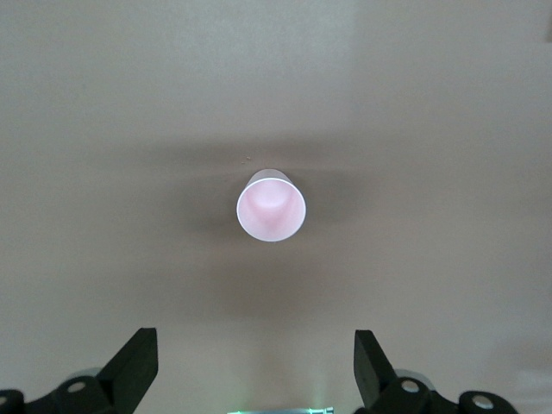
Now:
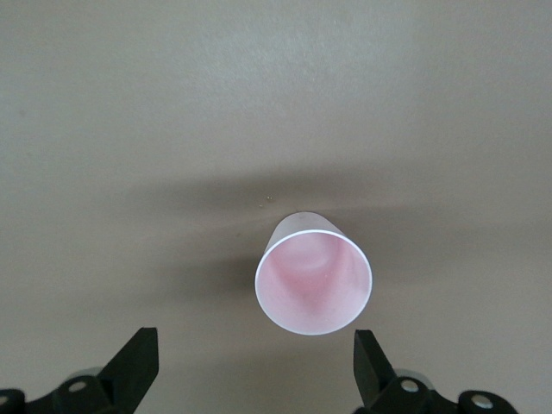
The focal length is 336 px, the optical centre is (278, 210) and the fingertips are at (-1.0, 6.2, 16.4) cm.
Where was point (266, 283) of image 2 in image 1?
[243, 210]
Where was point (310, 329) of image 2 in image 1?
[269, 238]
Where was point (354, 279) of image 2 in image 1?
[298, 211]
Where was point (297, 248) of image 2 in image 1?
[263, 192]
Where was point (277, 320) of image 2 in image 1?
[249, 231]
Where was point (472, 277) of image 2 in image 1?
[381, 221]
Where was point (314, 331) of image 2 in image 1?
[272, 239]
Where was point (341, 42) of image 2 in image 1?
[298, 37]
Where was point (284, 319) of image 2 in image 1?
[254, 231]
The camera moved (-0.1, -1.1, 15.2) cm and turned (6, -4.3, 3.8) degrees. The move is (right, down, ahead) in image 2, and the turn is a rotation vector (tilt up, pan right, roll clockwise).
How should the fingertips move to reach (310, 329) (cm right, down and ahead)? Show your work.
In image 1: (269, 238)
Lens distortion: small
Corrected for the turn = (269, 238) rotated by (-6, 4.3, -3.8) degrees = (297, 274)
Shift in y = 274 - 329 = -55 px
Pixels from centre = 274 - 210 = 64 px
Depth = (focal length * move down - pixels from centre * move ahead) / shift = (336 * (-1.1) - 64 * 15.2) / (-55) = (-369.6 - 972.8) / (-55) = -1342.4 / (-55) = 24.4 cm
Right of the camera = (x - centre x) * depth / focal length = (310 - 278) * 24.4 / 336 = 2.3 cm
Down from the camera = (y - centre y) * depth / focal length = (329 - 210) * 24.4 / 336 = 8.6 cm
Offset = (right, down, depth) - fingertips = (2.3, 8.6, 24.4) - (-1.0, 6.2, 16.4) = (3.3, 2.4, 8.0) cm
Between the fingers? no
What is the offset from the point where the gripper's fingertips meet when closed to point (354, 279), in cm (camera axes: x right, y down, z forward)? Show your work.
In image 1: (298, 211)
Lens distortion: small
Corrected for the turn = (298, 211) rotated by (-6, 4.3, -3.8) degrees = (325, 244)
Shift in y = 244 - 279 = -35 px
Pixels from centre = 244 - 210 = 34 px
Depth = (focal length * move down - pixels from centre * move ahead) / shift = (336 * (-1.1) - 34 * 15.2) / (-35) = (-369.6 - 516.8) / (-35) = -886.4 / (-35) = 25.3 cm
Right of the camera = (x - centre x) * depth / focal length = (354 - 278) * 25.3 / 336 = 5.7 cm
Down from the camera = (y - centre y) * depth / focal length = (279 - 210) * 25.3 / 336 = 5.2 cm
Offset = (right, down, depth) - fingertips = (5.7, 5.2, 25.3) - (-1.0, 6.2, 16.4) = (6.7, -1.0, 8.9) cm
Between the fingers? no
